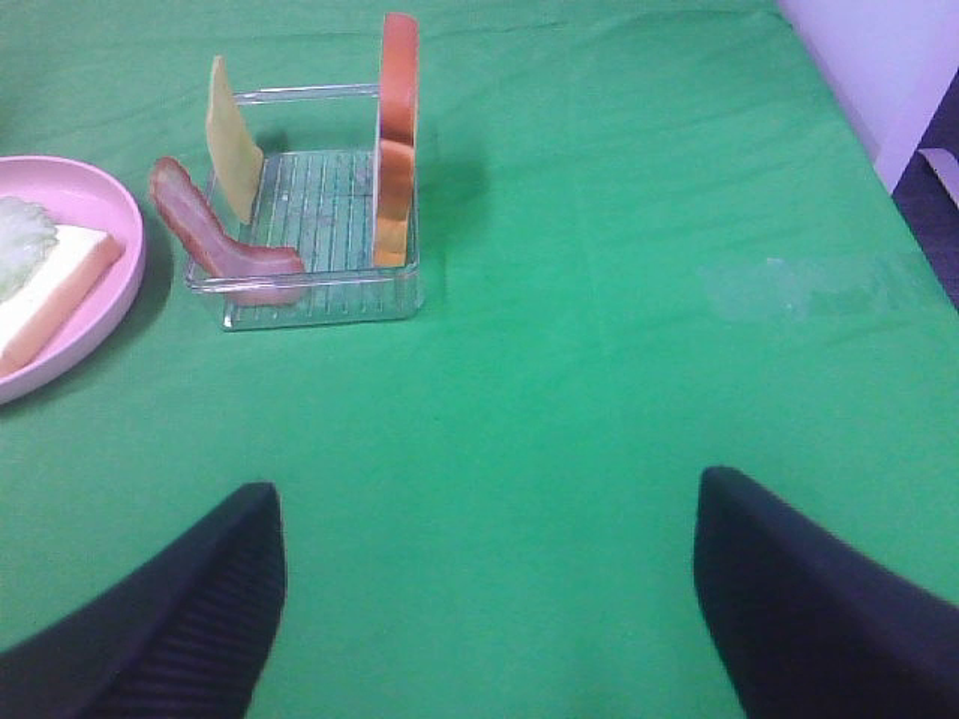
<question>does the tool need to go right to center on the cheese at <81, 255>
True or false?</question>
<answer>False.</answer>
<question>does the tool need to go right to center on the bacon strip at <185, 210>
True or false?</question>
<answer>False.</answer>
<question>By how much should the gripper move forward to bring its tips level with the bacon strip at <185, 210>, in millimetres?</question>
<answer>About 325mm along the axis.</answer>
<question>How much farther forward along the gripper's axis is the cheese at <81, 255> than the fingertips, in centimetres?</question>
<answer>35.7cm ahead.</answer>
